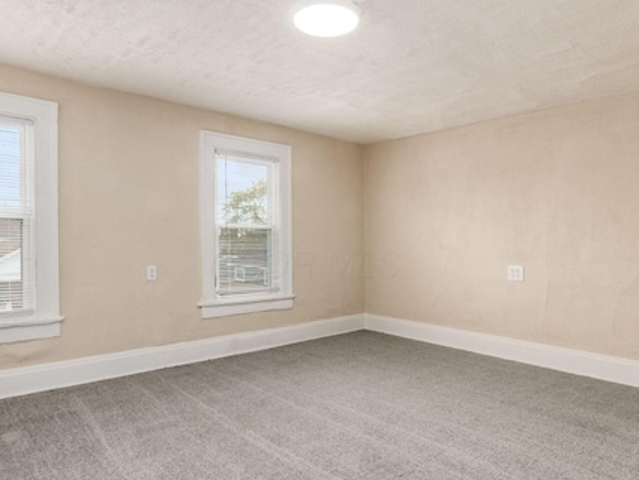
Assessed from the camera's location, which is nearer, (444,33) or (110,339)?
(444,33)

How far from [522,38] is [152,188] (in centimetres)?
295

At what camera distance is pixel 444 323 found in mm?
4847

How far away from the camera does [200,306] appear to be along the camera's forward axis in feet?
13.5

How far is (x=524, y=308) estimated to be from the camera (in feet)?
13.9

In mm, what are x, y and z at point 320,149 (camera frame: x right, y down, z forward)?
(0, -1030, 5205)

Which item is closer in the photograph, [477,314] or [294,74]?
[294,74]

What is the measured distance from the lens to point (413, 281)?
203 inches

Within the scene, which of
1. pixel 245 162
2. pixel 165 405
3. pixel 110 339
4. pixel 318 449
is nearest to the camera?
pixel 318 449

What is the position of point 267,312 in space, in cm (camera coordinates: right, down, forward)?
(-55, 77, 466)

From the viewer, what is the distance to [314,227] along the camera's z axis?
16.8ft

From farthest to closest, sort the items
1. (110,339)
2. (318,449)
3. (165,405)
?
1. (110,339)
2. (165,405)
3. (318,449)

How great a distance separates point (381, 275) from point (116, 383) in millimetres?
3215

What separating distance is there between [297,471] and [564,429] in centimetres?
167

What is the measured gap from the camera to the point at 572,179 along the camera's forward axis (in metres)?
3.98

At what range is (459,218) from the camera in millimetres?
4749

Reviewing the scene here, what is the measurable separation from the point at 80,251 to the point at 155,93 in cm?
143

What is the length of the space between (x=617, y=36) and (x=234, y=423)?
10.5ft

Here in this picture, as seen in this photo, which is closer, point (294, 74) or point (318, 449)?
point (318, 449)

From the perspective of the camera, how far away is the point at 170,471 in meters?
2.10

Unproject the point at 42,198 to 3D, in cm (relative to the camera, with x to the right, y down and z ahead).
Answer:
(-205, -30, 327)

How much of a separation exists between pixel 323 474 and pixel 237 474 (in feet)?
1.35

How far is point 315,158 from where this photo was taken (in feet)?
16.9
